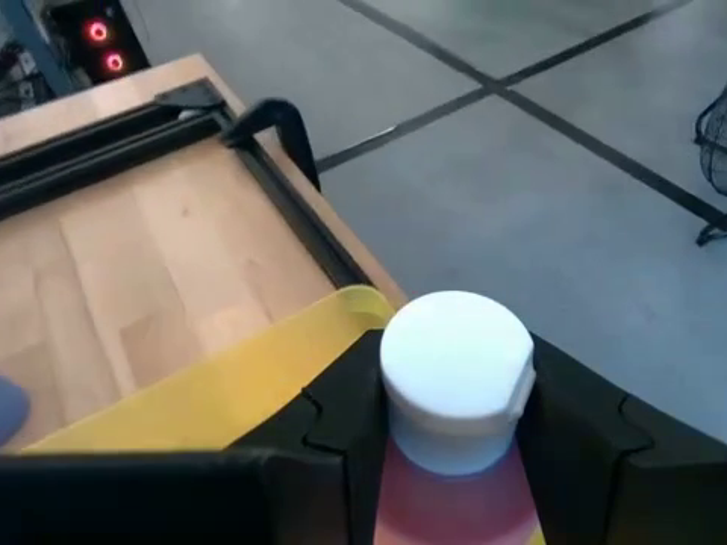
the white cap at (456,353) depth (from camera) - 83mm
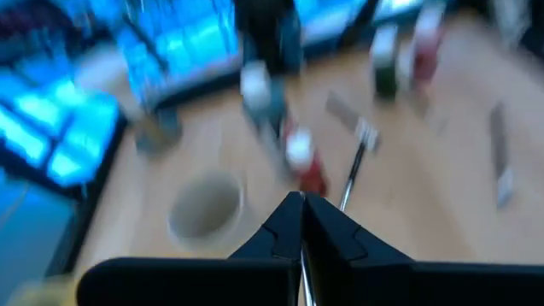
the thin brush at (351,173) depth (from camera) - 362mm
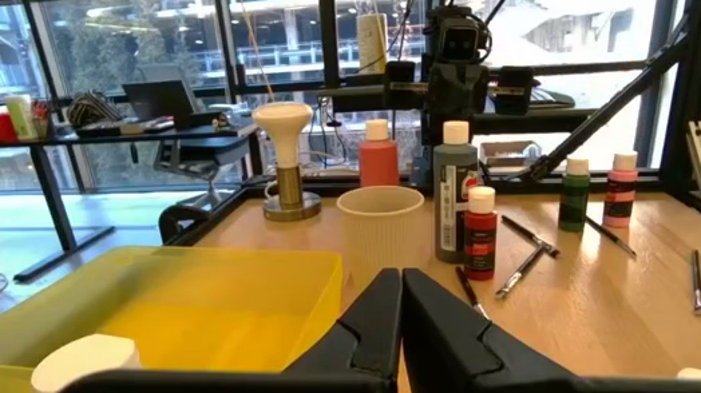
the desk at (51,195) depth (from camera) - 2632mm
